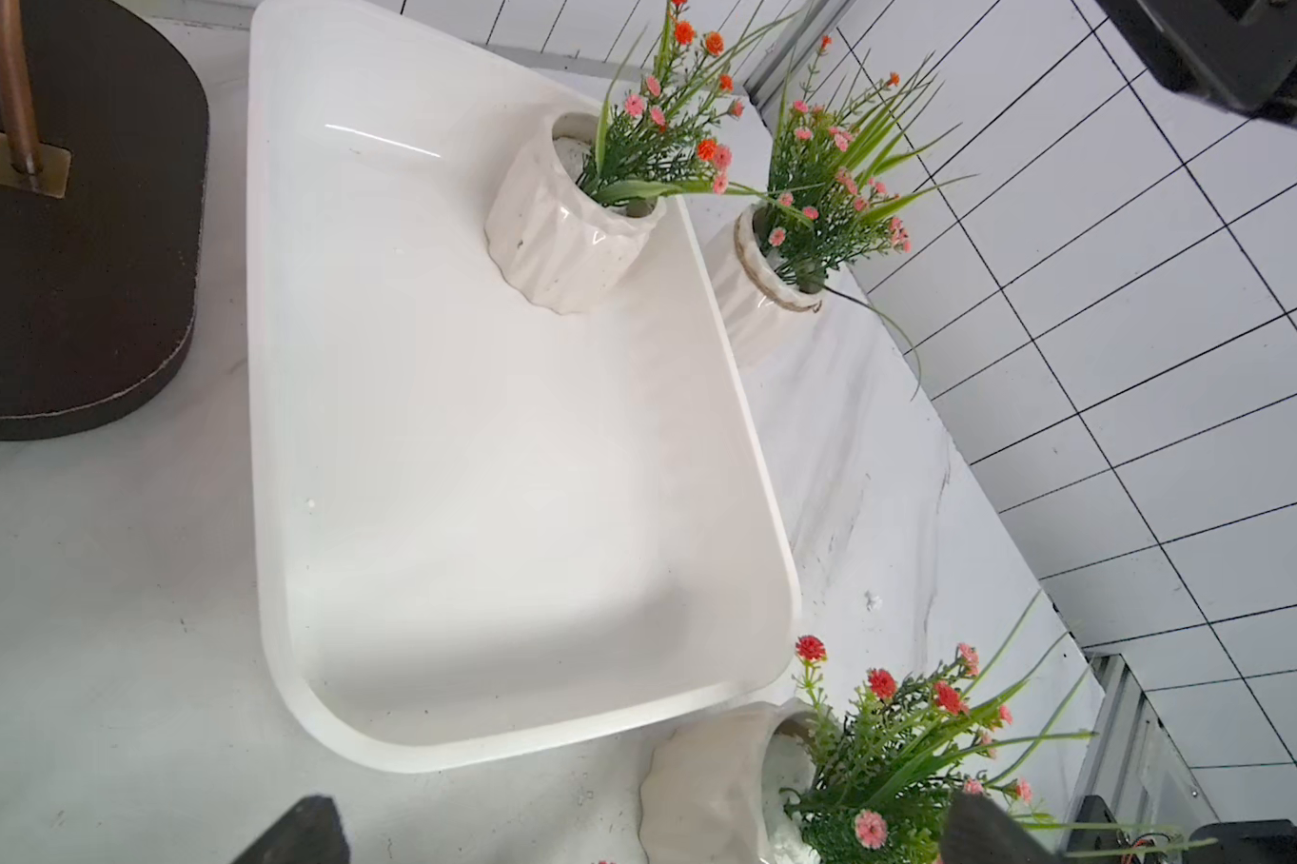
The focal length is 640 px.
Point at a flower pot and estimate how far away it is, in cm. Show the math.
Position in the image: (563, 246)
Edges: (511, 164), (630, 266)
Size in pixels = sqrt((630 - 511)**2 + (266 - 164)**2) = 157 px
Real size ~ 8.8 cm
Depth = focal length * real size / size in pixels = 640 * 8.8 / 157 = 35.9 cm
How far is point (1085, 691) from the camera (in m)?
0.606
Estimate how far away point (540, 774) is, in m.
0.299
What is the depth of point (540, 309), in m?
0.410
